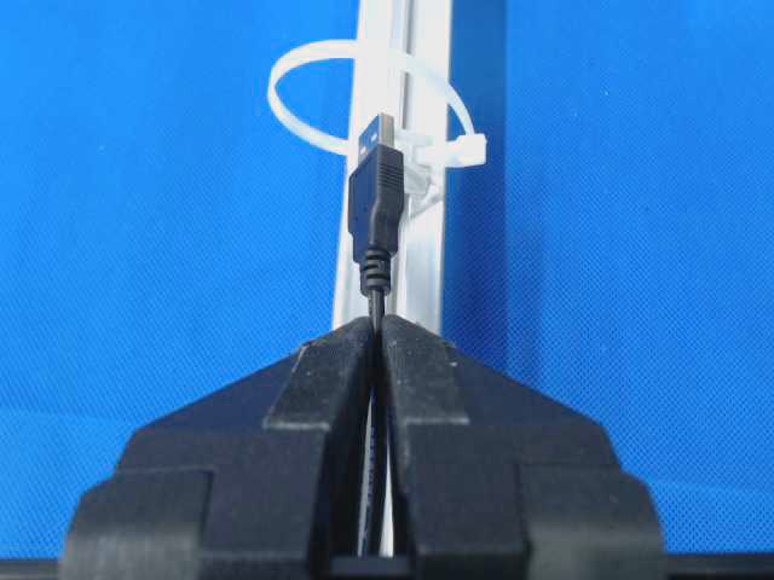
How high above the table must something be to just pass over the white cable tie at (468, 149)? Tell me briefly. Its top is 8.2cm up.
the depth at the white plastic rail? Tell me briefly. Close to 24.8cm.
